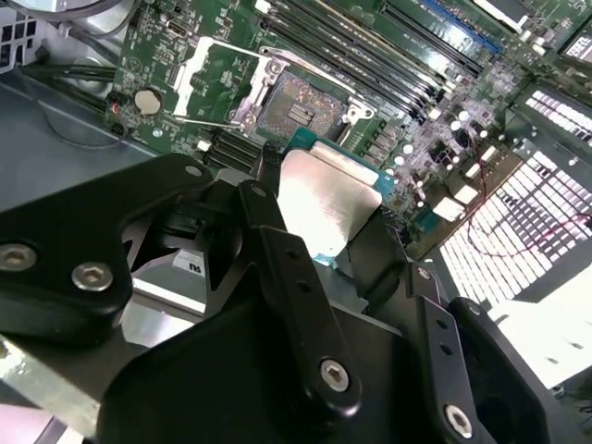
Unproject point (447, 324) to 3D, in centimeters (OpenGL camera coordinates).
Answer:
(3.8, -2.6, -9.2)

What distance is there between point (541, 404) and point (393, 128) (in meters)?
0.250

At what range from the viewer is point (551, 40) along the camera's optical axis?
264mm

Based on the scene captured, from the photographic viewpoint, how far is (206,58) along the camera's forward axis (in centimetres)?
27.8

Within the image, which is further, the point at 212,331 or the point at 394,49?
the point at 394,49

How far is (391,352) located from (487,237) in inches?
9.40

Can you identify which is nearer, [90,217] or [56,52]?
[90,217]

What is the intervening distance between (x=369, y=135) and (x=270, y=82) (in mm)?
93

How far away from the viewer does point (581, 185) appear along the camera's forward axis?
0.231 meters

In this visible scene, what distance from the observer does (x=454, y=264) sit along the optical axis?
305mm

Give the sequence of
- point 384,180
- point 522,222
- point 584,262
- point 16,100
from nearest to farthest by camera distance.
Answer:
point 384,180 → point 584,262 → point 522,222 → point 16,100

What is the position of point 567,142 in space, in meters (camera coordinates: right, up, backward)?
(0.187, 0.053, -0.249)

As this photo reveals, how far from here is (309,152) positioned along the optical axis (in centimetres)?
13.7

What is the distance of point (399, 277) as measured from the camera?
0.393 feet

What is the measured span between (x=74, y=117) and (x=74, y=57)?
48 millimetres

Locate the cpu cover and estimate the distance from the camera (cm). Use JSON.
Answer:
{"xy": [209, 78], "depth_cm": 28.7}

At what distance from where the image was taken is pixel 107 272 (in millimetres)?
63

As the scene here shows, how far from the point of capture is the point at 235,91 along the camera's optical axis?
0.957 ft
